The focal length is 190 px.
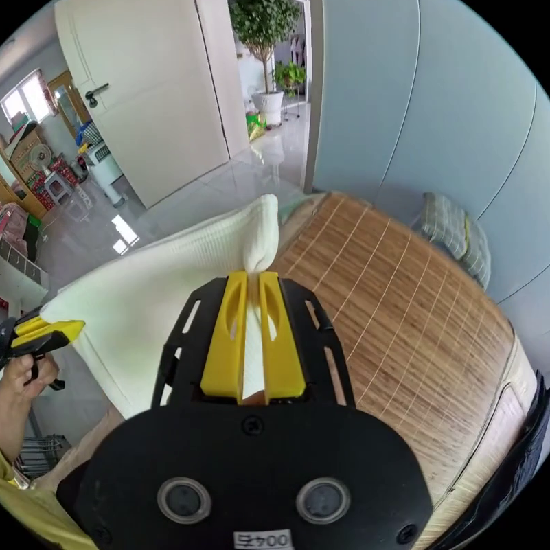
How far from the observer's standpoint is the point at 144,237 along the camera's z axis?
114.0 cm

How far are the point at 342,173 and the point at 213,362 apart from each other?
1162 millimetres

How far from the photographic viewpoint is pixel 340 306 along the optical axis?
358 mm

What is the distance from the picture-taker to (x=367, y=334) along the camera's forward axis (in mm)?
333

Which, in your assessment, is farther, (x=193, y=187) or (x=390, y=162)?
(x=193, y=187)

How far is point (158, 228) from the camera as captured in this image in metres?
1.163

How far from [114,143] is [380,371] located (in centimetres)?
157.1

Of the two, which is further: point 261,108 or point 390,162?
point 261,108

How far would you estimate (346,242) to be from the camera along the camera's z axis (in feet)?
1.351

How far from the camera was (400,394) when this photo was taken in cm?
27.6

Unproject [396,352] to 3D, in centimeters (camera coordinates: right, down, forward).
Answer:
(23.8, 14.7, 31.3)

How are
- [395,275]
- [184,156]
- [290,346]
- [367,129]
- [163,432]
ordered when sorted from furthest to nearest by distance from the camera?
[184,156] → [367,129] → [395,275] → [290,346] → [163,432]

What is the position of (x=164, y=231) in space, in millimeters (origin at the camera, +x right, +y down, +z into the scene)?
(-745, -299, 1148)

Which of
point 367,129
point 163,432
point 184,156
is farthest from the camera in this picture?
point 184,156

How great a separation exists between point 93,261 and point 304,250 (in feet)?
5.283

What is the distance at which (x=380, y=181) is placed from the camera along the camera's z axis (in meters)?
0.849

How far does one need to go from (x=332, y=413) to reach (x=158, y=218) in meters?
1.520

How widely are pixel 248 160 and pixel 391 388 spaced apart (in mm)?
1752

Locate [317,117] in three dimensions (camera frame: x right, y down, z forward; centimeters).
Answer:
(23.3, -80.2, 78.5)

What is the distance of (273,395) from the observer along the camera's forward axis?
58 mm

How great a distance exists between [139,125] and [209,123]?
0.515 meters

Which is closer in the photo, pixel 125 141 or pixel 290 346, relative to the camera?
pixel 290 346

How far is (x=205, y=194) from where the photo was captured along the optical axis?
1.289 m
